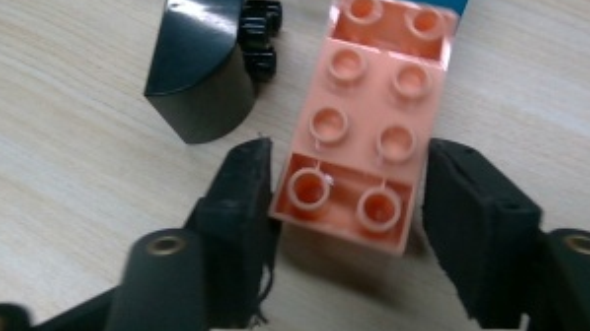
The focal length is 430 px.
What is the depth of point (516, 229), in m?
0.066
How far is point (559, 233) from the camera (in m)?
0.066
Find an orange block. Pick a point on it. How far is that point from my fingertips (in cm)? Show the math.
Where the fingertips would meet: pixel (347, 168), depth ≈ 11.2 cm
Orange block: pixel (364, 125), depth ≈ 9.1 cm
Ahead = object depth - fingertip depth = 9.1 - 11.2 = -2.1 cm
Right of the fingertips ≈ 0.2 cm
Down from the fingertips ≈ -1.0 cm
Total distance = sqrt(ahead^2 + right^2 + down^2) = sqrt((-2.1)^2 + 0.2^2 + (-1.0)^2) = 2.3 cm
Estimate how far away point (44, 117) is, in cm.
12.9
